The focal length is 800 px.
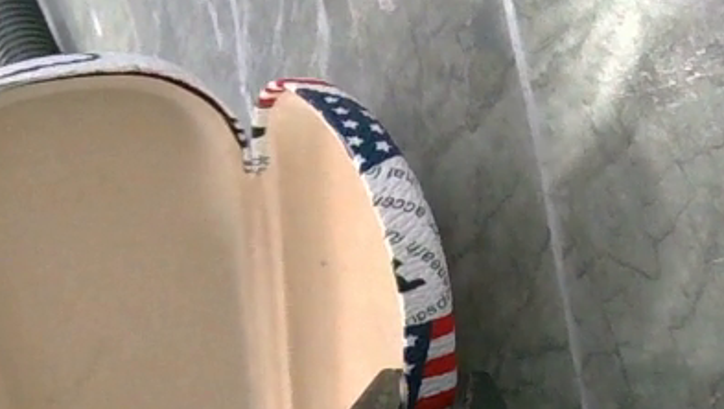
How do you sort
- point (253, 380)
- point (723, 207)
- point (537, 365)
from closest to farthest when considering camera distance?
point (723, 207) < point (537, 365) < point (253, 380)

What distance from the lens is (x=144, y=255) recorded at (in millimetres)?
164

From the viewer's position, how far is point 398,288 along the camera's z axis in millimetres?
125

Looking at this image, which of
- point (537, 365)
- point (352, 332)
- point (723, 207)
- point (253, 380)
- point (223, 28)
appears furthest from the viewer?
point (223, 28)

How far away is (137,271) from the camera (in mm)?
164

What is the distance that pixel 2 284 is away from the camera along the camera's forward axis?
0.152 m

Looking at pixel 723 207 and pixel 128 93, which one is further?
pixel 128 93

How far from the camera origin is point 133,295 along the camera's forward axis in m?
0.166

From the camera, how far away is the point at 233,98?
22.6cm

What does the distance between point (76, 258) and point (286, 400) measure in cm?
5.8

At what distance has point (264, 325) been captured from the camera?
181 mm

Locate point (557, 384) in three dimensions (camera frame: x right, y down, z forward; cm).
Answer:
(3.4, 3.1, 13.4)

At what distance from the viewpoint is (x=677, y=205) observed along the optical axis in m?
0.104

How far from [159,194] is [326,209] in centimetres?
3.2

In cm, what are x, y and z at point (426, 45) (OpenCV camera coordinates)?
(1.2, -2.8, 14.6)

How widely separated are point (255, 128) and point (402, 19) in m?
0.041

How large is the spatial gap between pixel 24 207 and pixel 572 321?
0.097m

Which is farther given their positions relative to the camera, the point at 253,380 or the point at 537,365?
the point at 253,380

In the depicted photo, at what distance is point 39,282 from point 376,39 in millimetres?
78

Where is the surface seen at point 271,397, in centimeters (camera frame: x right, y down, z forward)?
(-2.1, 4.5, 18.7)

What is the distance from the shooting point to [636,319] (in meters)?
0.115

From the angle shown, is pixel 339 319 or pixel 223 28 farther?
pixel 223 28
